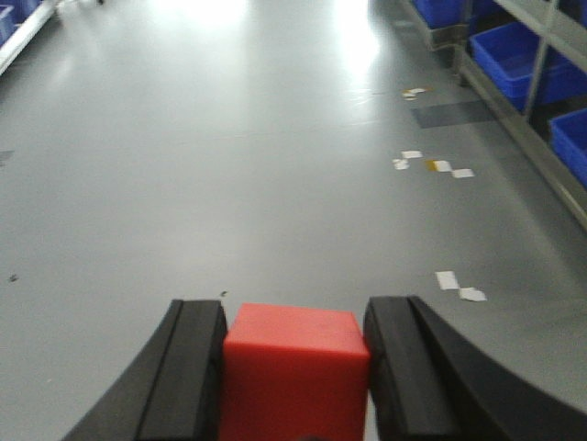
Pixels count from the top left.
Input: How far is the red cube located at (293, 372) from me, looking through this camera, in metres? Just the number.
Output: 0.103
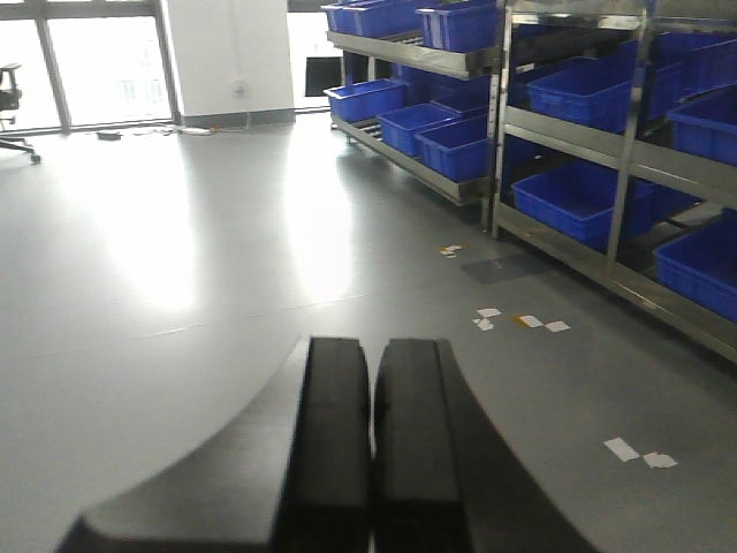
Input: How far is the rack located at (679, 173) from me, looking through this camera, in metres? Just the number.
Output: 1.644
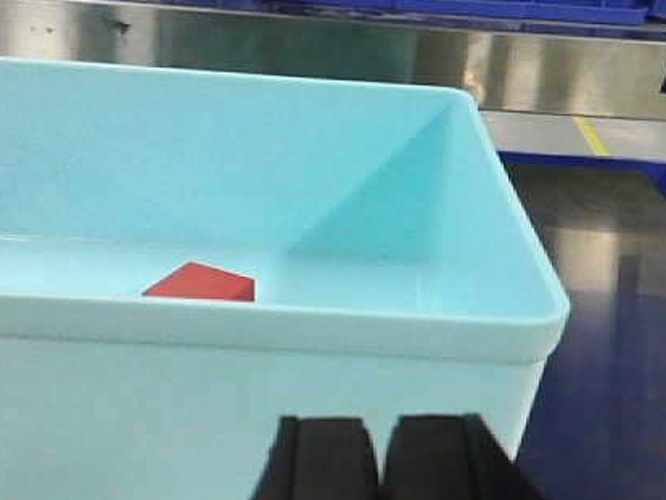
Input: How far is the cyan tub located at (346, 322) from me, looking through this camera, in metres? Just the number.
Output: 0.221
